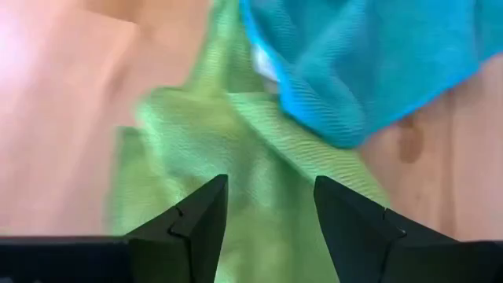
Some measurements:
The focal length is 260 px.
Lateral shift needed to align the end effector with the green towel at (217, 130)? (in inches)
1.2 left
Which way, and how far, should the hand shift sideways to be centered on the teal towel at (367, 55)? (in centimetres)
6.4 right
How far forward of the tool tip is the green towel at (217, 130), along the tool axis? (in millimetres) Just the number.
42
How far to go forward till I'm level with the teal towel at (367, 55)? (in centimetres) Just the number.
7.8
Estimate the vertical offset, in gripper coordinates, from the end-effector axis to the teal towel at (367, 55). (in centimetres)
5.3 up
